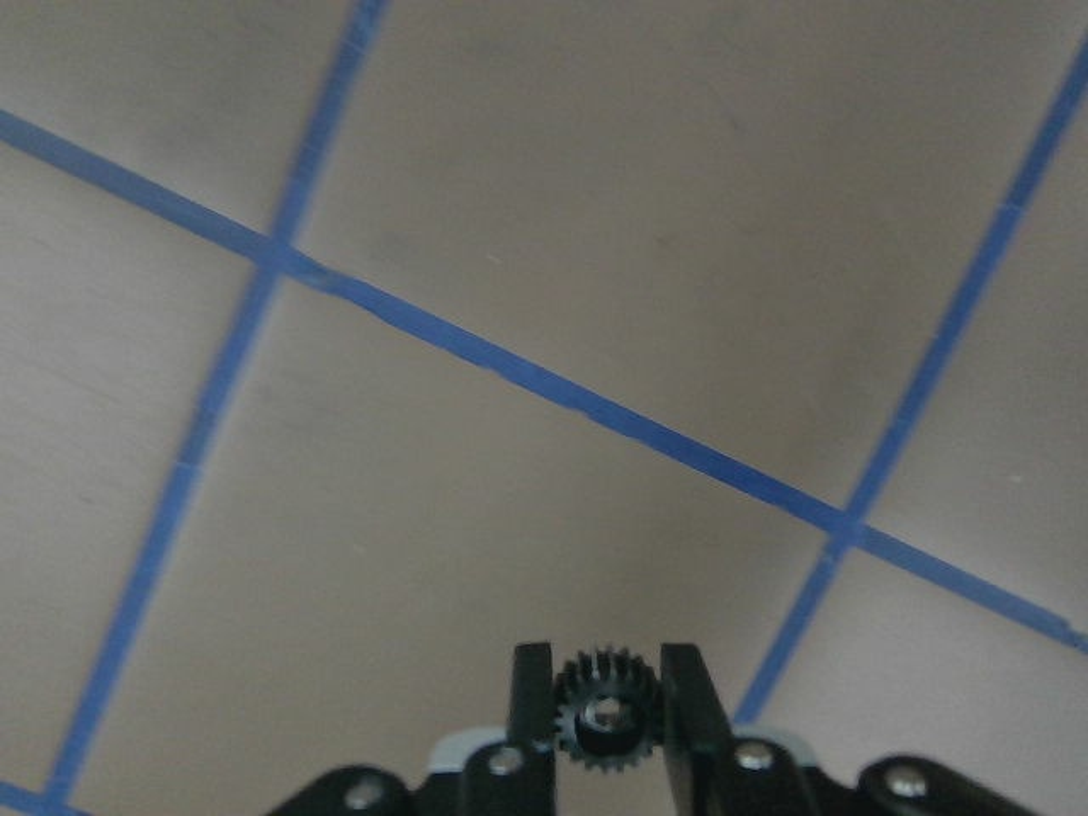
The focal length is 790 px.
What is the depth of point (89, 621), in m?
0.30
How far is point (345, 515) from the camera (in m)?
0.30
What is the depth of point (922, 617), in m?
0.32
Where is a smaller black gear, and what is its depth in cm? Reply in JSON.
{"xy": [606, 689], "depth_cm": 15.3}
